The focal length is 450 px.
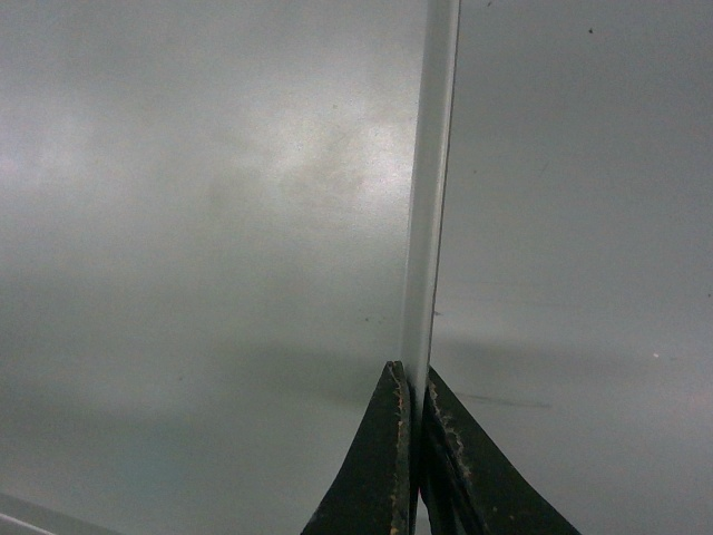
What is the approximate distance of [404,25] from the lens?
0.387 ft

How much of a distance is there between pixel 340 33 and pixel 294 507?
12.8 cm

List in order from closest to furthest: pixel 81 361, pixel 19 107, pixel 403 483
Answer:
pixel 403 483 → pixel 81 361 → pixel 19 107

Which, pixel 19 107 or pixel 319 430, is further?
pixel 19 107

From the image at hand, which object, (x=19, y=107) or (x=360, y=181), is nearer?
(x=360, y=181)

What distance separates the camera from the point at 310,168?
4.81 inches

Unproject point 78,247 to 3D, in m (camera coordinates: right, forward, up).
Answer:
(-0.091, 0.140, 0.009)

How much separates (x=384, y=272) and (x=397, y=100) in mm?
46

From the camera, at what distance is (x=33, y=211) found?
148 mm

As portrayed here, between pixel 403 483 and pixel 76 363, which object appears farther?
pixel 76 363

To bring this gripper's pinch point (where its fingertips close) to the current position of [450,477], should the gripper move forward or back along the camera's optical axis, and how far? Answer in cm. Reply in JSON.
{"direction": "back", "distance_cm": 3.0}

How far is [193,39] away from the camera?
0.447 feet

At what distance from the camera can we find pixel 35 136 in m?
0.154

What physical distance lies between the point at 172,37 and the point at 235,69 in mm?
27

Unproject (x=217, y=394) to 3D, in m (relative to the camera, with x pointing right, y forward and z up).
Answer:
(-0.041, 0.123, -0.033)

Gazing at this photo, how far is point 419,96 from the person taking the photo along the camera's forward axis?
117 millimetres

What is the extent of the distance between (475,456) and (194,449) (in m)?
0.086

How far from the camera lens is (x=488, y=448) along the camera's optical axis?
72 millimetres

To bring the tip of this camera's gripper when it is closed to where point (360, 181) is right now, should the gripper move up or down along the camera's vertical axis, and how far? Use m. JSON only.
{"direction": "up", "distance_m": 0.048}

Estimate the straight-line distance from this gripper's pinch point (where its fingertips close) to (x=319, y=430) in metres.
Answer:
0.031

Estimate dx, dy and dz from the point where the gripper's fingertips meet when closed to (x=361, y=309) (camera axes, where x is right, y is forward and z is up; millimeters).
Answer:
(-10, 15, 14)

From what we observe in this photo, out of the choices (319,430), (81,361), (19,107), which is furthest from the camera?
(19,107)

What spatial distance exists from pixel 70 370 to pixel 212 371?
0.167 ft

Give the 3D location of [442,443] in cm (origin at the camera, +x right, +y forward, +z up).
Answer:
(1.3, 7.5, -2.8)

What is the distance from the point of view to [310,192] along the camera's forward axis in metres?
0.122

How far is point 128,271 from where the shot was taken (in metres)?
0.134
